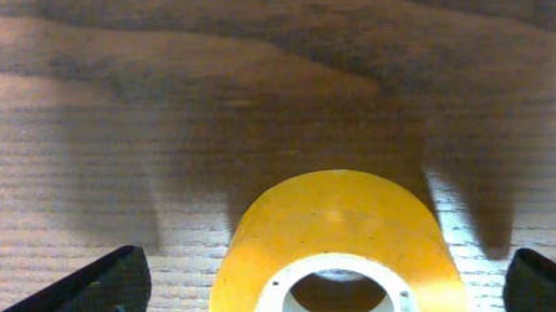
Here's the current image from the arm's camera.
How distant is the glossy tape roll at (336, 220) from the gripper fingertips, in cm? 2.2cm
